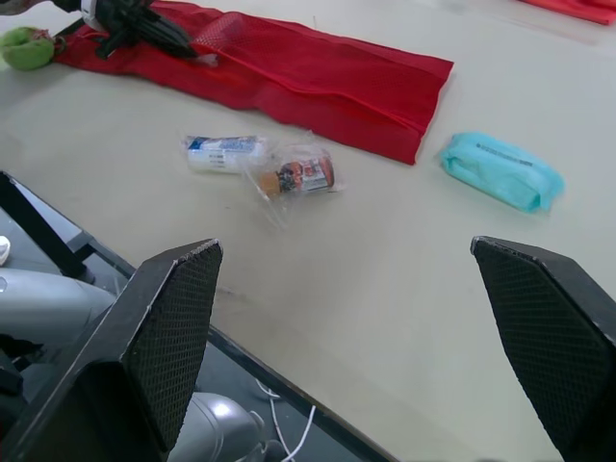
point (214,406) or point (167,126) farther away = point (214,406)
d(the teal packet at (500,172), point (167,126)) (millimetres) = 308
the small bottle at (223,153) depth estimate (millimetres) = 321
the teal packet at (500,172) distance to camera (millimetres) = 310
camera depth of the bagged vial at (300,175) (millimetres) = 316
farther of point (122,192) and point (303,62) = point (303,62)
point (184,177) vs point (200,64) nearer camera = point (184,177)
